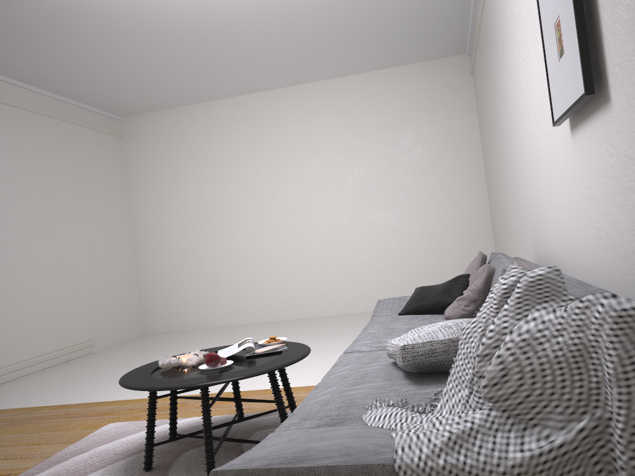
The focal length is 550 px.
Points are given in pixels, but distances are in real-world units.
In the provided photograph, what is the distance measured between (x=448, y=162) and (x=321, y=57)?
2.11 meters

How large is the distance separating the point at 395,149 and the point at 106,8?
3896 millimetres

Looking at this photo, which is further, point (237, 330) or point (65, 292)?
point (237, 330)

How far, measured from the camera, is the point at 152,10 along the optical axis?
4.85 metres

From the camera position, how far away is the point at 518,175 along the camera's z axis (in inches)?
162

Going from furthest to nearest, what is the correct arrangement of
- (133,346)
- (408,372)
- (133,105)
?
(133,105) → (133,346) → (408,372)

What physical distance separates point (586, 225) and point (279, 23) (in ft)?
13.5

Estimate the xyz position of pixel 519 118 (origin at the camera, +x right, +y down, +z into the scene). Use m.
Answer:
(1.22, -0.82, 3.71)

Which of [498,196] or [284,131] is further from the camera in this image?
[284,131]

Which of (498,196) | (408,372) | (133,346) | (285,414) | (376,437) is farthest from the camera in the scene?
(133,346)

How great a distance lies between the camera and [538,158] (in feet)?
10.6

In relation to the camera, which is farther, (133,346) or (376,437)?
(133,346)

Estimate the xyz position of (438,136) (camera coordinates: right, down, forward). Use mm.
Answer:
(1299, -1353, 7241)

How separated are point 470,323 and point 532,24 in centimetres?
201

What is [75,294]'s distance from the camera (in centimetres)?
668

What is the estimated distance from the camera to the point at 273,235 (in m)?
7.70

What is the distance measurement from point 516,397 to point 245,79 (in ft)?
21.5

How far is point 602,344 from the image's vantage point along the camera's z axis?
3.53 ft

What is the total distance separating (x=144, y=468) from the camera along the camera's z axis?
2562mm

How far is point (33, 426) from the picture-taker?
367cm

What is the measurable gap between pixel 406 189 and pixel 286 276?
204 cm

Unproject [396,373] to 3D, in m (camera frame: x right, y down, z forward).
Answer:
(0.21, 0.50, 2.02)

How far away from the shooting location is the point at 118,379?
498cm
